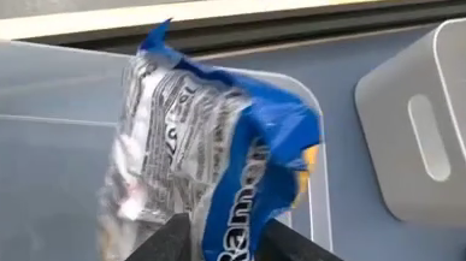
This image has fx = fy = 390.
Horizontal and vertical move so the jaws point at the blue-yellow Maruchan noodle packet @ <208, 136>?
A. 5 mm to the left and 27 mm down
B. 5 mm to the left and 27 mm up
B
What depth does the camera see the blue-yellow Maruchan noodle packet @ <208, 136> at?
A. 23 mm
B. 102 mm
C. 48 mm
B
